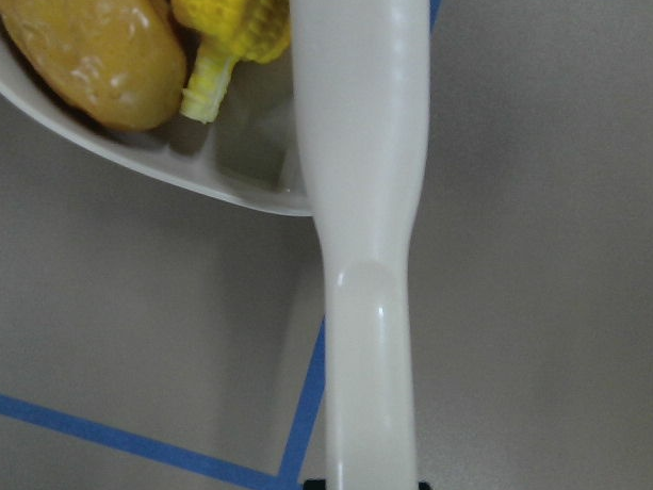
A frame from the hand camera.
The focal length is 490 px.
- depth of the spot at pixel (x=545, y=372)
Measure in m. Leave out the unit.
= 0.23
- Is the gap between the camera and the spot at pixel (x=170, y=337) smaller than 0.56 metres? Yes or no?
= Yes
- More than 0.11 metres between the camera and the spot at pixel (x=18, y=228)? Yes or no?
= Yes
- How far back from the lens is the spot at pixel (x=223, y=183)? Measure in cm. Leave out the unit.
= 21
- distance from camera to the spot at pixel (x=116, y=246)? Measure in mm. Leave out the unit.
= 235
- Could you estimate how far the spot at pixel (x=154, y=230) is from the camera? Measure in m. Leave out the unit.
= 0.23
